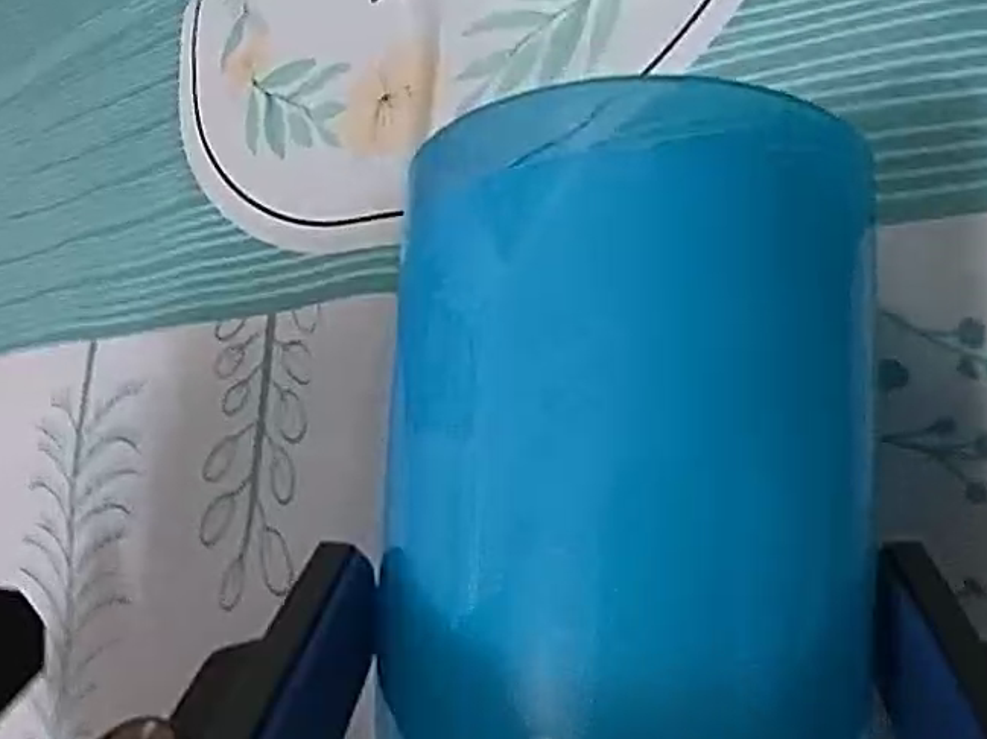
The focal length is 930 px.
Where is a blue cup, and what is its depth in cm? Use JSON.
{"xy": [622, 484], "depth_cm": 9.4}
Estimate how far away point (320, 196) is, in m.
0.215
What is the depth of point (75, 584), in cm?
22.2
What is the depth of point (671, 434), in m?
0.095
